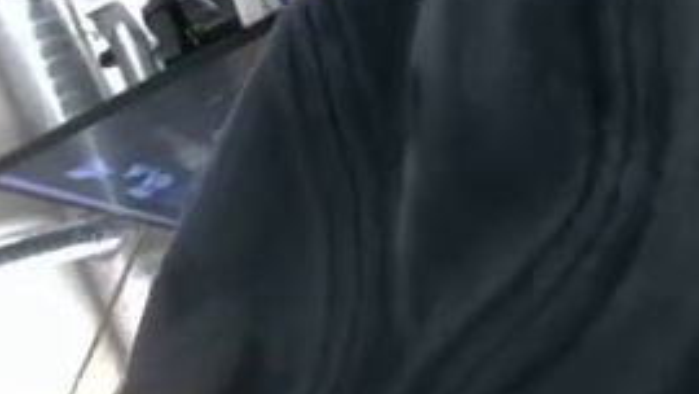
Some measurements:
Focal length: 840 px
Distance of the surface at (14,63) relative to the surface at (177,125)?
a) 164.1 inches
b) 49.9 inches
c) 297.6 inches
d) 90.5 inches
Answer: a)
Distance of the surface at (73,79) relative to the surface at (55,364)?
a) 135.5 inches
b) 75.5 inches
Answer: b)
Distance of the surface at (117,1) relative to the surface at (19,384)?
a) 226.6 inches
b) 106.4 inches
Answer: b)
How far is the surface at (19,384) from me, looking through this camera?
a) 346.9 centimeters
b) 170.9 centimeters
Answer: a)
